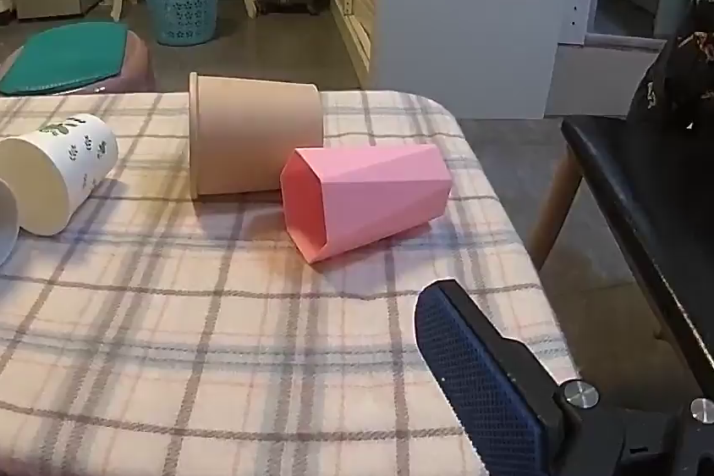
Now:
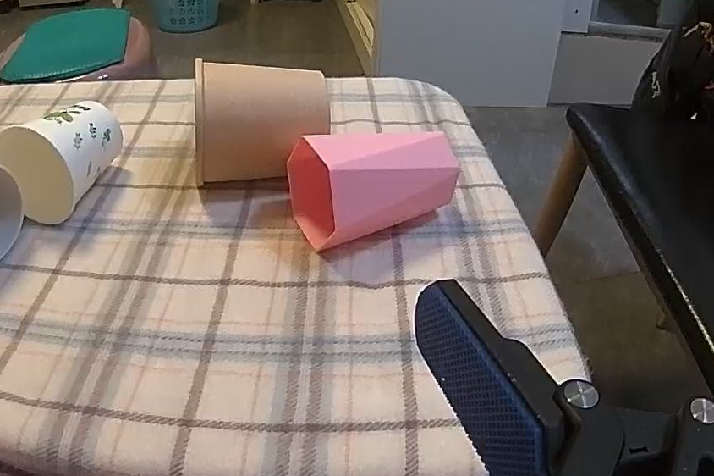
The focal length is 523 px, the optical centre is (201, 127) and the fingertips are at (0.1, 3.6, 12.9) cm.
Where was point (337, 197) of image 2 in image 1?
[330, 210]
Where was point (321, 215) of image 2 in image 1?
[313, 228]
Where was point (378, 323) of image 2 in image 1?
[370, 334]
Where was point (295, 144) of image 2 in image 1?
[288, 157]
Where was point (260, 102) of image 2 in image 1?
[254, 115]
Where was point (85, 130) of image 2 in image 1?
[81, 143]
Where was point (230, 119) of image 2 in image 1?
[224, 132]
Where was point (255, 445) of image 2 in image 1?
[246, 453]
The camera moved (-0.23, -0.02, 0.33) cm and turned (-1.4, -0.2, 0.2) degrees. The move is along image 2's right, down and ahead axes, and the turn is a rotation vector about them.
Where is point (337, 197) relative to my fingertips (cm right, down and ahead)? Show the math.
Same point in image 1: (330, 210)
Lens distortion: small
Without the rotation = (330, 210) rotated by (1.4, 0.2, -0.2) degrees = (332, 197)
Parallax in x = 332 − 337 = -5 px, too small to triangulate
Depth ≈ 27.2 cm
Right of the camera ≈ 7.3 cm
Down from the camera ≈ 3.8 cm
From the fingertips = (right, down, depth) − fingertips = (7.3, 3.8, 27.2) − (0.1, 3.6, 12.9) = (7.2, 0.2, 14.3) cm
If I closed now, would that point be between the fingertips? no
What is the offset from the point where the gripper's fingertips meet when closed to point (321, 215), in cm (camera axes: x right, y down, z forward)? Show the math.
Same point in image 1: (313, 228)
Lens distortion: small
Without the rotation = (313, 228) rotated by (1.4, 0.2, -0.2) degrees = (315, 214)
Parallax in x = 315 − 321 = -6 px, too small to triangulate
Depth ≈ 29.6 cm
Right of the camera ≈ 7.0 cm
Down from the camera ≈ 5.1 cm
From the fingertips = (right, down, depth) − fingertips = (7.0, 5.1, 29.6) − (0.1, 3.6, 12.9) = (6.9, 1.5, 16.7) cm
If I closed now, would that point be between the fingertips? no
